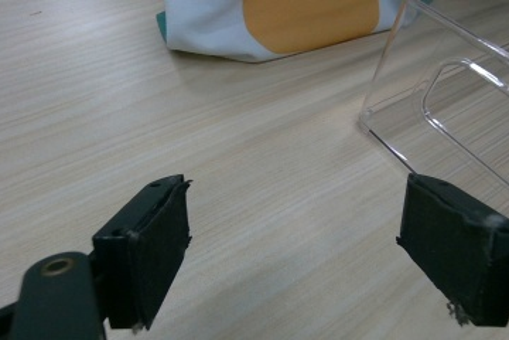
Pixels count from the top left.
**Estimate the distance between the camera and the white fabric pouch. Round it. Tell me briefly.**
I'd say 21 cm.

